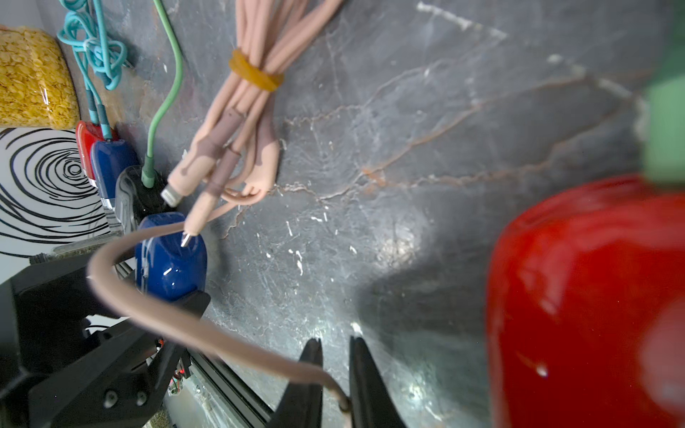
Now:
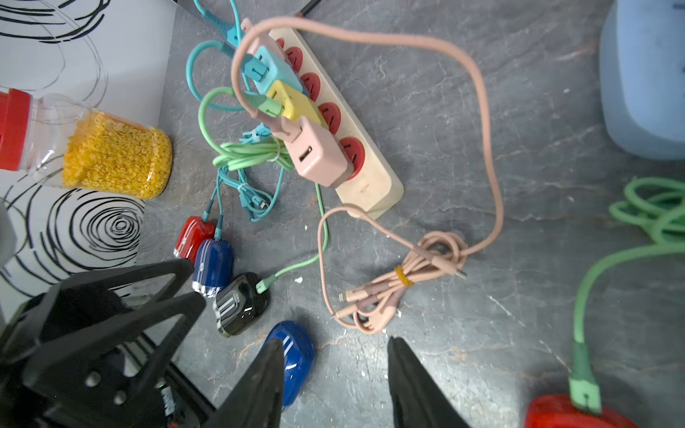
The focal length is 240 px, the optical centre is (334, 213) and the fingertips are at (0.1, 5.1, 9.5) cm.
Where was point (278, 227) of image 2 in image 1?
[148, 89]
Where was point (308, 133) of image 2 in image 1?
out of view
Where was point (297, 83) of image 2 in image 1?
out of view
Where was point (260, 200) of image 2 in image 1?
[108, 53]
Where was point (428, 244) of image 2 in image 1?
out of view
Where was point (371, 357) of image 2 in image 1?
[270, 230]
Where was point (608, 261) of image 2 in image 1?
out of view
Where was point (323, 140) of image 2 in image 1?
out of view
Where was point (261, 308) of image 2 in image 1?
[155, 205]
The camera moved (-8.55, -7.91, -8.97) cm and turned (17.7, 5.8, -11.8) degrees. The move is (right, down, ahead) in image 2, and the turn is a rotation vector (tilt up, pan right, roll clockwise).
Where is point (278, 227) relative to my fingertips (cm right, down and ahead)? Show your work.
Same point in image 1: (148, 89)
Lens distortion: small
Corrected for the turn = (148, 89) rotated by (-17.7, -5.8, 11.8) degrees = (155, 132)
Shift in x = 155 − 278 = -123 px
Pixels from centre = 155 − 334 = -179 px
Depth = (focal length × move right − pixels from centre × move ahead) ÷ shift = (240 × (-8.55) − (-179) × (-8.97)) ÷ (-123) = (-2052 − 1605.63) ÷ (-123) = -3657.63 ÷ (-123) = 29.7 cm
Right of the camera = (x − centre x) × depth ÷ focal length = (278 − 334) × 29.7 ÷ 240 = -6.9 cm
Down from the camera = (y − centre y) × depth ÷ focal length = (227 − 213) × 29.7 ÷ 240 = 1.7 cm
Offset = (right, down, depth) − fingertips = (-6.9, 1.7, 29.7) − (0.1, 5.1, 9.5) = (-7.0, -3.4, 20.2) cm
Would the fingertips close on that exact spot? no
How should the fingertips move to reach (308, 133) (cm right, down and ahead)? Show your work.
Same point in image 1: out of view, so can't triangulate
Estimated depth ≈ 16.9 cm
Right of the camera ≈ -1.9 cm
Down from the camera ≈ -5.2 cm
Offset = (right, down, depth) − fingertips = (-1.9, -5.2, 16.9) − (0.1, 5.1, 9.5) = (-2.0, -10.3, 7.4) cm
Would the fingertips close on that exact spot? no
